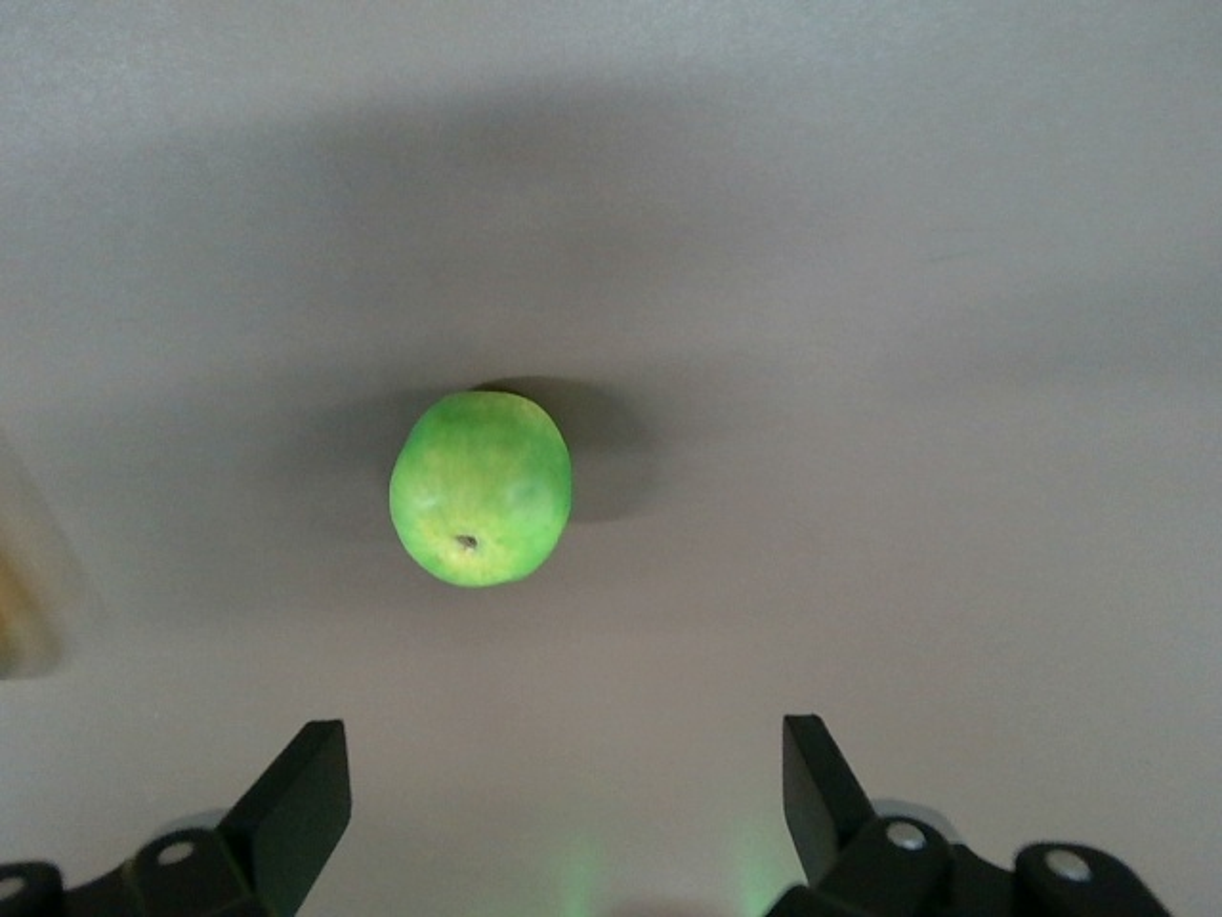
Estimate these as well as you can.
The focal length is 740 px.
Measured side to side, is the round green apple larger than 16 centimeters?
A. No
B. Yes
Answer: A
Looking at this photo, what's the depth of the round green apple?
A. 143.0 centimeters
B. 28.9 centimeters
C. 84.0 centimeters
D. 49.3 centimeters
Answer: B
